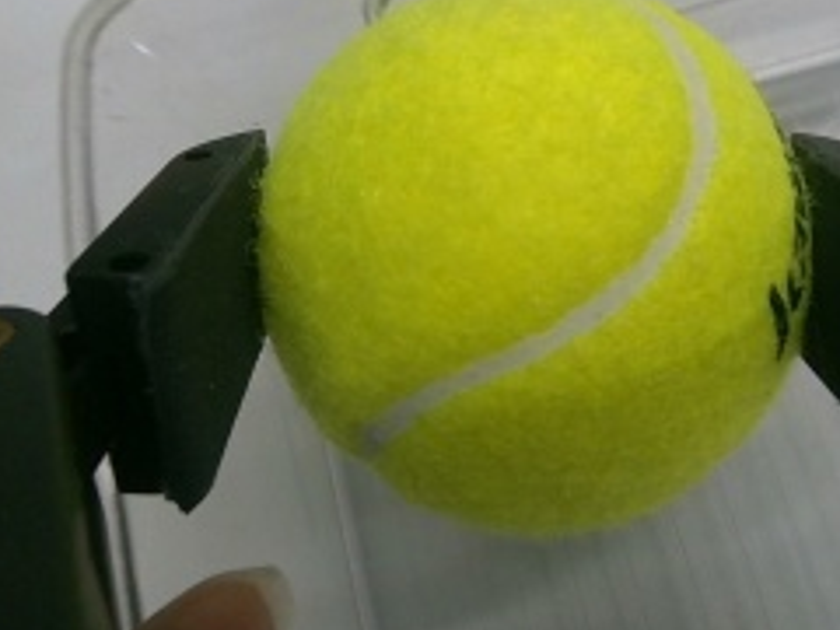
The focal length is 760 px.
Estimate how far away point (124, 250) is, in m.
0.079
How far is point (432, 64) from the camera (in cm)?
8.6
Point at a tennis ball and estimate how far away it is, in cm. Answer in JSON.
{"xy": [533, 239], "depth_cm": 7.8}
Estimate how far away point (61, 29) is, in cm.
19.1
